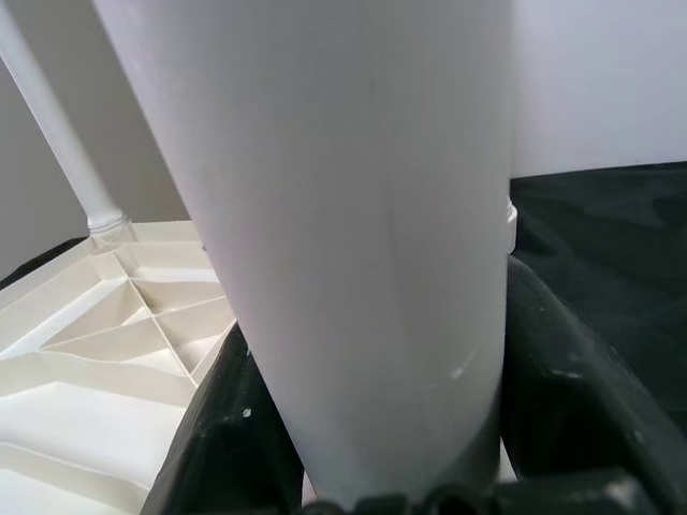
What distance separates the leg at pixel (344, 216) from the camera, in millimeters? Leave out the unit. 52
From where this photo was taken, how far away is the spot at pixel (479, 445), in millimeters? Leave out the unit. 63
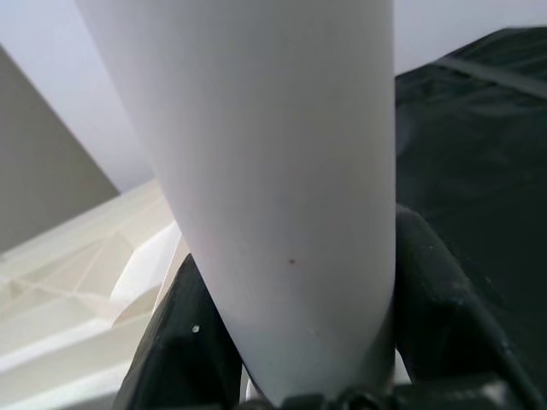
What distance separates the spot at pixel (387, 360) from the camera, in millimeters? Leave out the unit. 69
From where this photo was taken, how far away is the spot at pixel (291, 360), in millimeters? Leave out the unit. 62
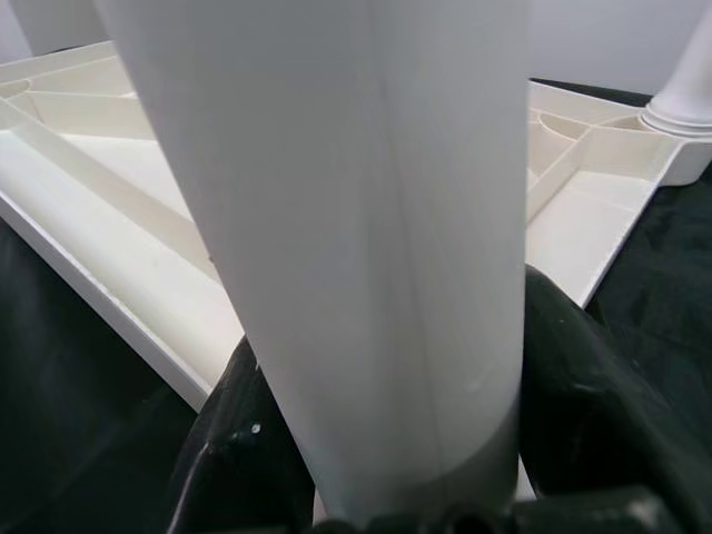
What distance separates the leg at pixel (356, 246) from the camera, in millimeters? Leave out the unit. 54
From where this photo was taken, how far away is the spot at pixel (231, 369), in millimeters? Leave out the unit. 68
